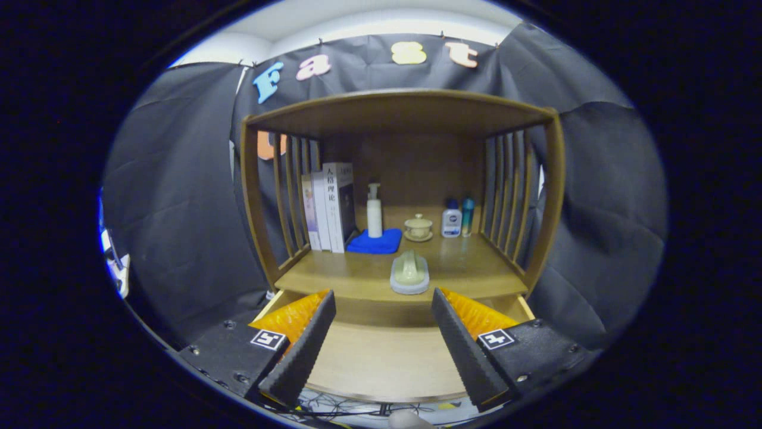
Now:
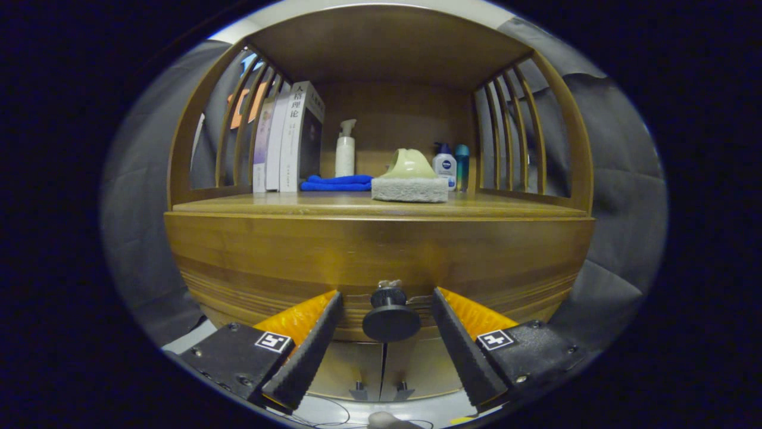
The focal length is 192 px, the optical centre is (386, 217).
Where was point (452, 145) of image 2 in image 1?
[460, 199]
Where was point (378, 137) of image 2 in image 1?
[400, 188]
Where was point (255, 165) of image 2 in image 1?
[310, 232]
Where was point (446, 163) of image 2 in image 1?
[453, 217]
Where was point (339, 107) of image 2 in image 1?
[365, 162]
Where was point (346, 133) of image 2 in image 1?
[373, 195]
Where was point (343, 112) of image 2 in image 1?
[369, 169]
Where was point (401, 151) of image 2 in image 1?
[407, 265]
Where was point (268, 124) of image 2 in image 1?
[312, 203]
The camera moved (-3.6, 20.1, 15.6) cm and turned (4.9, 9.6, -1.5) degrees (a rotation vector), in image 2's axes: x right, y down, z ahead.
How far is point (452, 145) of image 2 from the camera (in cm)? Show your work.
In image 1: (460, 199)
Lens distortion: too large to triangulate
Estimated depth ≈ 46.1 cm
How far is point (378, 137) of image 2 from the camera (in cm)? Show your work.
In image 1: (400, 188)
Lens distortion: too large to triangulate
Estimated depth ≈ 45.2 cm
